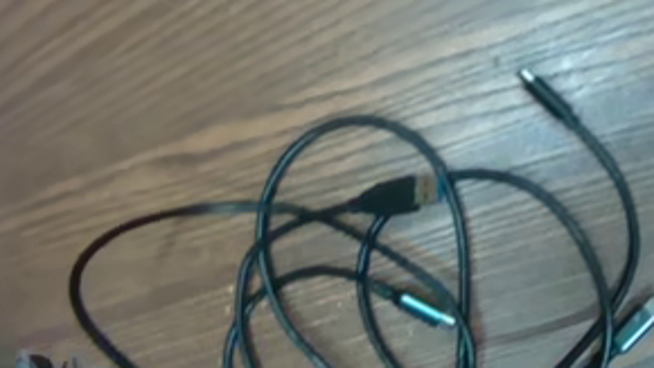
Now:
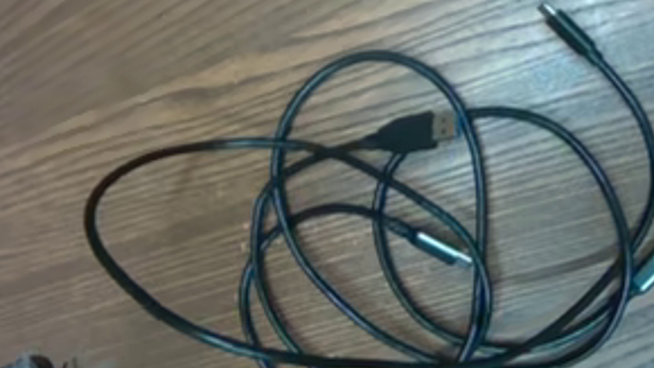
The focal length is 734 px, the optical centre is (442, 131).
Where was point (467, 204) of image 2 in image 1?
[450, 265]
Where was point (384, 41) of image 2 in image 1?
[367, 106]
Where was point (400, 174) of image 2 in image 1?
[383, 237]
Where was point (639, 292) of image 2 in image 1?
[620, 352]
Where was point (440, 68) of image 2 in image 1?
[422, 132]
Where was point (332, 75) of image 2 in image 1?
[315, 140]
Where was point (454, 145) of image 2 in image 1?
[436, 208]
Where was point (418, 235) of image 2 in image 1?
[401, 298]
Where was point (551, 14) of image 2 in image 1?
[528, 80]
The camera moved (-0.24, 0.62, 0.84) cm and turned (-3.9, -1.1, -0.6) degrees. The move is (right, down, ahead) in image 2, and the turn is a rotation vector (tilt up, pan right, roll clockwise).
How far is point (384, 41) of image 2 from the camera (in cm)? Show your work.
In image 1: (367, 106)
Lens distortion: small
Corrected for the turn = (367, 106) rotated by (3.9, 1.1, 0.6) degrees = (381, 55)
Disparity in y = 55 − 41 = 14 px
Pixels from centre = 55 − 131 = -76 px
Depth = (focal length × move down − pixels from centre × move ahead) ÷ disparity = (734 × 0.62 − (-76) × 0.84) ÷ 14 = (455.08 − (-63.84)) ÷ 14 = 518.92 ÷ 14 = 37.1 cm
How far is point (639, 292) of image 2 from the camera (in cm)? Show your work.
In image 1: (620, 352)
Lens distortion: small
Corrected for the turn = (620, 352) rotated by (3.9, 1.1, 0.6) degrees = (630, 301)
Disparity in x = 630 − 639 = -9 px, too small to triangulate
Depth ≈ 33.8 cm
